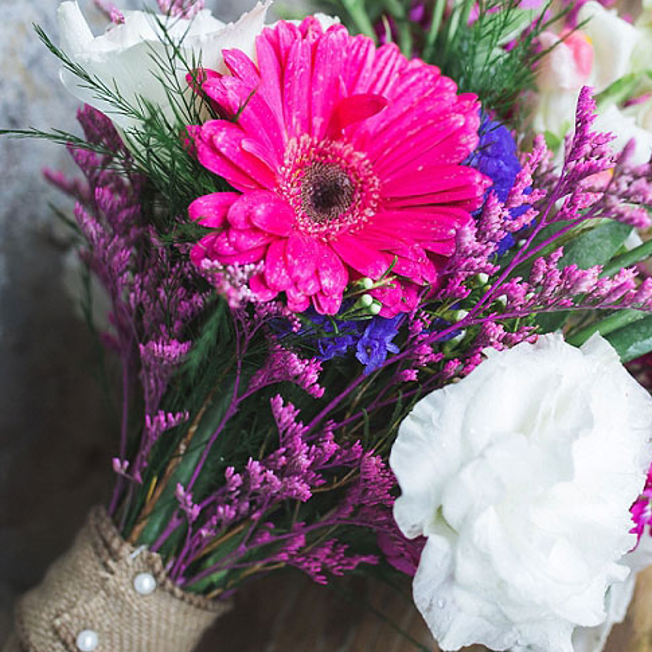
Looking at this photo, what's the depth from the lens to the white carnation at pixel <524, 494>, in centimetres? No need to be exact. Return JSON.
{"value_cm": 37}
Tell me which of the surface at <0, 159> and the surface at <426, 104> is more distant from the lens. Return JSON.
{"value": "surface at <0, 159>"}
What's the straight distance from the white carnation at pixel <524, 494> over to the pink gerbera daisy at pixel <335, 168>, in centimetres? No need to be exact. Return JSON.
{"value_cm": 10}
